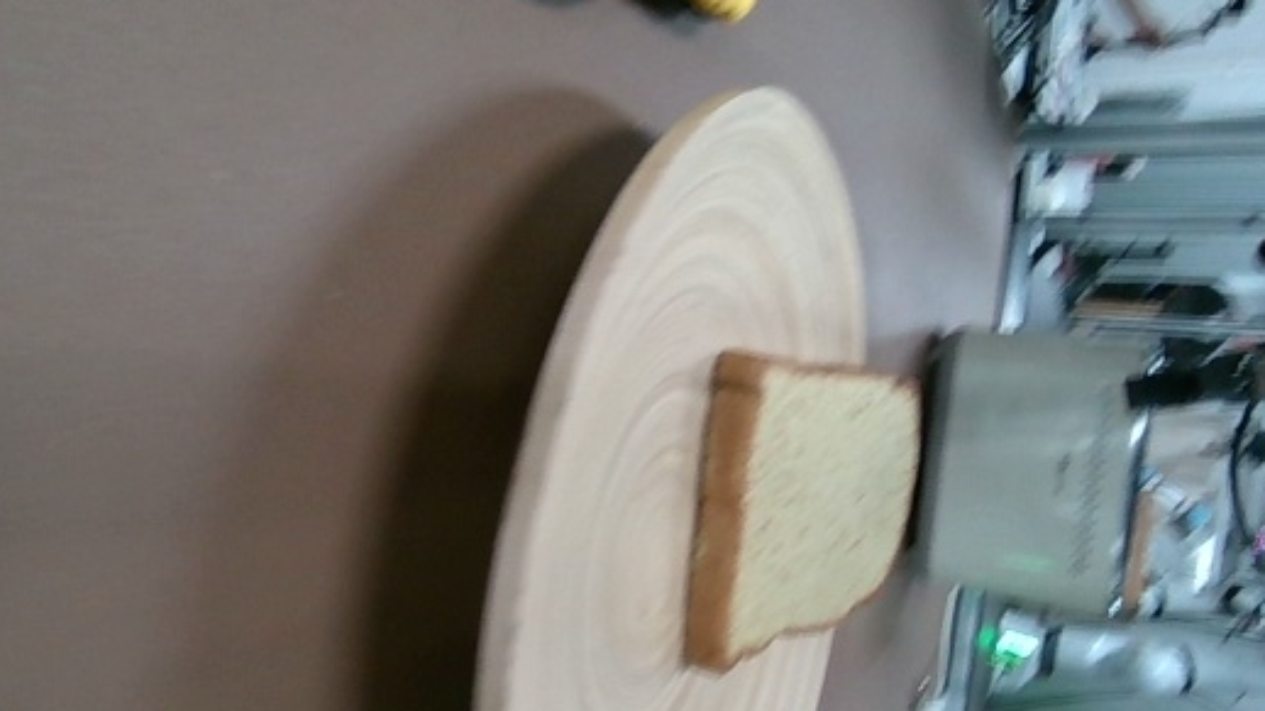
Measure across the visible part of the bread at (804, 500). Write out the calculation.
Real span: about 9.7 cm
Endpoints: (788, 632), (821, 368)
Span in pixels = sqrt((821 - 788)^2 + (632 - 368)^2) = 266 px
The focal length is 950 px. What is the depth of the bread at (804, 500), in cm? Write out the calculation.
Distance = focal length * real span / span in pixels = 950 * 9.7 / 266 = 34.6 cm
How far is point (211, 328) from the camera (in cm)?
16.3
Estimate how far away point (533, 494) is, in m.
0.184
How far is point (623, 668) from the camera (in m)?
0.291
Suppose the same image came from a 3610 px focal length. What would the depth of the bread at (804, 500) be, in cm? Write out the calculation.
Distance = focal length * real span / span in pixels = 3610 * 9.7 / 266 = 131.6 cm
